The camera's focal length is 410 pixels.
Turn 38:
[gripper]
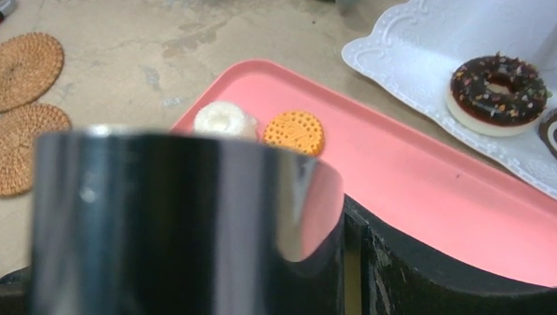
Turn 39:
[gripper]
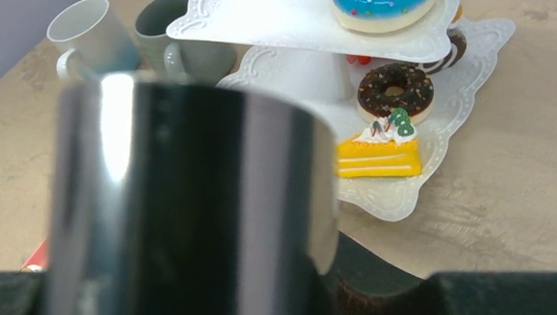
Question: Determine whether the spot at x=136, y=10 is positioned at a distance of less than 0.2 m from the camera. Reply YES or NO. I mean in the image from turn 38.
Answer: NO

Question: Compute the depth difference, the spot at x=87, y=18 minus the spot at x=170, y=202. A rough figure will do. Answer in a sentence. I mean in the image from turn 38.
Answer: The depth of the spot at x=87, y=18 minus the depth of the spot at x=170, y=202 comes out to 0.38 m.

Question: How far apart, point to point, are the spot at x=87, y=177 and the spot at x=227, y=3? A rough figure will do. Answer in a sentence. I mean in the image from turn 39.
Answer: A straight line from the spot at x=87, y=177 to the spot at x=227, y=3 would be 0.29 m long.

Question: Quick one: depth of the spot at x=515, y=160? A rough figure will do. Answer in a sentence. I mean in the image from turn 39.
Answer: The distance from the camera to the spot at x=515, y=160 is 0.34 m.

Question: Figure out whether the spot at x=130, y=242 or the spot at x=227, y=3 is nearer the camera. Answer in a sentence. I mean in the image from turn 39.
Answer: Of the spot at x=130, y=242 and the spot at x=227, y=3, the one nearer the lens is the spot at x=130, y=242.

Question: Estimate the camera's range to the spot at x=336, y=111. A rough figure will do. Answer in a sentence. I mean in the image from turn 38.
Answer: The camera depth at the spot at x=336, y=111 is 0.34 m.

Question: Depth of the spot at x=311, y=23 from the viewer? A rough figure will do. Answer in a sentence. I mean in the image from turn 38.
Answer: The spot at x=311, y=23 has a depth from the camera of 0.40 m.

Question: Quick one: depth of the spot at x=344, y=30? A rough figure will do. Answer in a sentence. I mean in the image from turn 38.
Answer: In camera coordinates, the spot at x=344, y=30 has a depth of 0.39 m.

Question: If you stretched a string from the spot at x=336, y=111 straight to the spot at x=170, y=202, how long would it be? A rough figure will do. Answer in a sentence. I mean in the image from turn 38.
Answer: Measured point to point, the spot at x=336, y=111 and the spot at x=170, y=202 are 0.29 m apart.

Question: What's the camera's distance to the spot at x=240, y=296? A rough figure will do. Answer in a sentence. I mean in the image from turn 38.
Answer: The z-distance from the camera to the spot at x=240, y=296 is 0.07 m.

